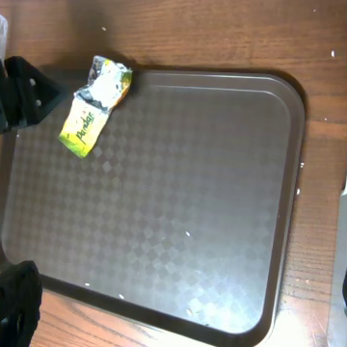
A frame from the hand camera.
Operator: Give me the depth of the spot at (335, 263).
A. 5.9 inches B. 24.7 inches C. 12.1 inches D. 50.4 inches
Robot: C
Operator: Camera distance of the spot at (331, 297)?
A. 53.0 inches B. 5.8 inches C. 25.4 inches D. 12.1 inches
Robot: D
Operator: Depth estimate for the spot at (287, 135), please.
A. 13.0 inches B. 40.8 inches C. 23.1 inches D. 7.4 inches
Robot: A
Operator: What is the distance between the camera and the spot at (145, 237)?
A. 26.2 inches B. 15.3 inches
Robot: B
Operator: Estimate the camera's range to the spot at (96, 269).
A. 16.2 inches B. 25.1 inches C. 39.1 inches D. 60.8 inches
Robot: A
